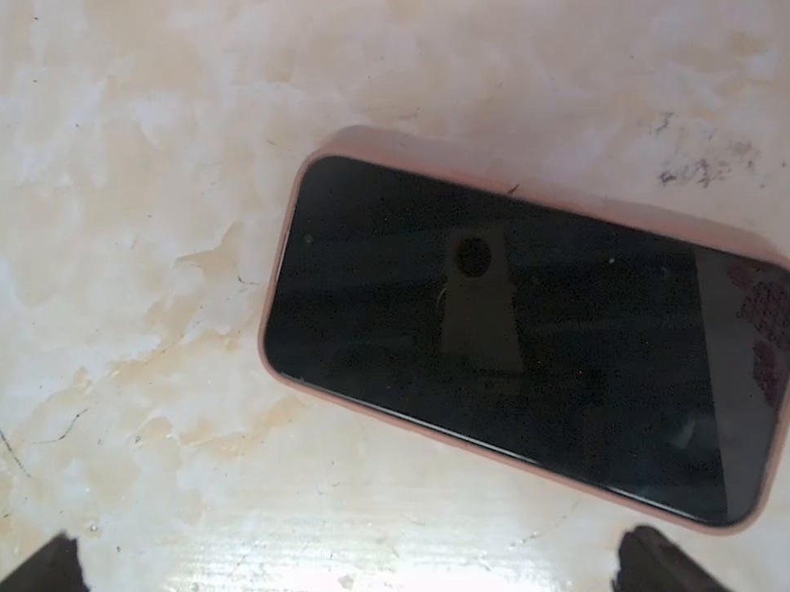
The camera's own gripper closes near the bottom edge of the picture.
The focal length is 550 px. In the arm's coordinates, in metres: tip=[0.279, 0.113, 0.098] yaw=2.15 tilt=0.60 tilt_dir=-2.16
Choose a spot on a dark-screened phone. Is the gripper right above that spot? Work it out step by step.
Dark-screened phone: pixel (522, 341)
Where the gripper would land: (415, 434)
Offset right in the picture: about 0.034 m
Offset up in the picture: about 0.029 m
Picture right, in the arm's axes = (cos(yaw), sin(yaw)) = (cos(2.15), sin(2.15)) = (-0.547, 0.837)
Picture up, in the arm's axes = (-sin(yaw), cos(yaw)) = (-0.837, -0.547)
Move = offset right * picture right + offset up * picture up = 0.034 * (-0.547, 0.837) + 0.029 * (-0.837, -0.547) = (-0.043, 0.013) m
Target = tip + move = (0.279, 0.113) + (-0.043, 0.013) = (0.236, 0.126) m
Distance to move = sqrt((-0.043)^2 + 0.013^2) = 0.045 m
Lined up (within 0.02 m)? 0.045 >= 0.02, so no
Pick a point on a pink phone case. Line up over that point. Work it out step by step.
Pink phone case: pixel (783, 408)
Where the gripper would land: (415, 434)
Offset right in the picture: about 0.100 m
Offset up in the picture: about 0.014 m
Picture right, in the arm's axes = (cos(yaw), sin(yaw)) = (cos(2.15), sin(2.15)) = (-0.547, 0.837)
Picture up, in the arm's axes = (-sin(yaw), cos(yaw)) = (-0.837, -0.547)
Move = offset right * picture right + offset up * picture up = 0.100 * (-0.547, 0.837) + 0.014 * (-0.837, -0.547) = (-0.066, 0.076) m
Target = tip + move = (0.279, 0.113) + (-0.066, 0.076) = (0.213, 0.189) m
Distance to move = sqrt((-0.066)^2 + 0.076^2) = 0.101 m
Lined up before the move (within 0.02 m)? 0.101 >= 0.02, so no
